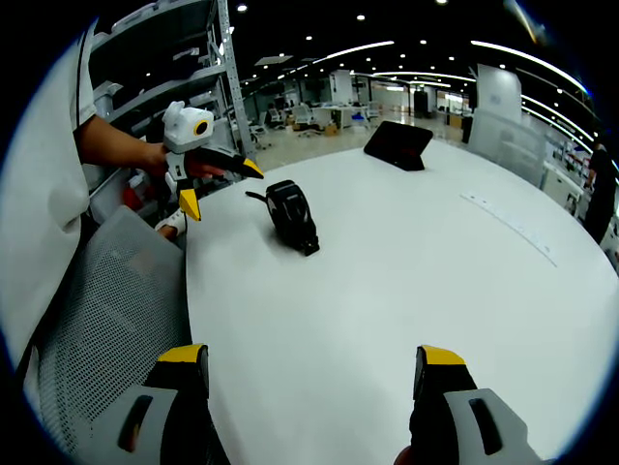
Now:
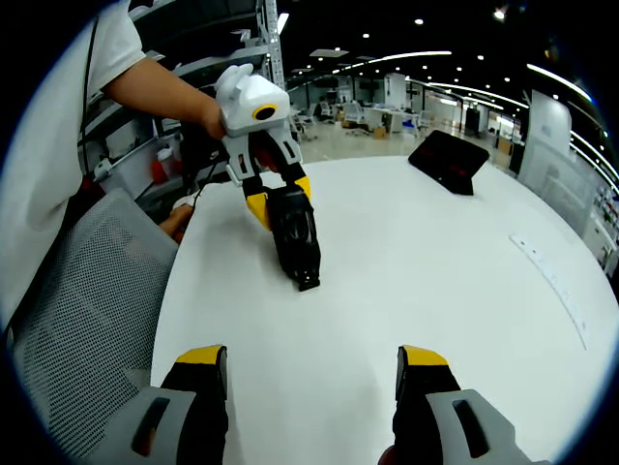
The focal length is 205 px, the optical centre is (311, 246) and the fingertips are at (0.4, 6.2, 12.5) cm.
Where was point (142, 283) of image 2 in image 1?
[160, 286]
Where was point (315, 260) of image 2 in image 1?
[313, 231]
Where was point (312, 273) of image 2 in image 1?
[312, 240]
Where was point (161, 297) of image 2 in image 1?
[179, 297]
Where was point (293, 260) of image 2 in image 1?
[297, 233]
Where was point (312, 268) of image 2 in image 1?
[312, 237]
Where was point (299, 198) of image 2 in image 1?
[293, 188]
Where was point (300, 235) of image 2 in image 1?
[301, 213]
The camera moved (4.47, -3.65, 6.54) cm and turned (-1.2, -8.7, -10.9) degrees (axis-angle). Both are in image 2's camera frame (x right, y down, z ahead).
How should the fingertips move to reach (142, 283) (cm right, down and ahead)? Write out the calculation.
Same point in image 1: (160, 286)
Lens distortion: too large to triangulate
Depth by eye ≈ 21.1 cm
Right of the camera ≈ -23.7 cm
Down from the camera ≈ 5.2 cm
Offset = (right, down, depth) − fingertips = (-23.7, 5.2, 21.1) − (0.4, 6.2, 12.5) = (-24.1, -1.0, 8.6) cm
Is that point where the fingertips would close? no
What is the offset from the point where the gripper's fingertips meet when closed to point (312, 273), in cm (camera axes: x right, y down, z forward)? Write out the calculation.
Same point in image 1: (312, 240)
Lens distortion: small
Corrected for the turn = (312, 240) rotated by (1.2, 8.7, 10.9) degrees = (345, 239)
Parallax in y = 239 − 273 = -34 px
Pixels from centre = 239 − 246 = -7 px
Depth = (focal length × move down − pixels from centre × move ahead) / parallax = (205 × (-3.65) − (-7) × 6.54) / (-34) = (-748.25 − (-45.78)) / (-34) = -702.47 / (-34) = 20.7 cm
Right of the camera = (x − centre x) × depth / focal length = (312 − 311) × 20.7 / 205 = 0.1 cm
Down from the camera = (y − centre y) × depth / focal length = (273 − 246) × 20.7 / 205 = 2.7 cm
Offset = (right, down, depth) − fingertips = (0.1, 2.7, 20.7) − (0.4, 6.2, 12.5) = (-0.3, -3.5, 8.2) cm
Is that point where the fingertips would close? no
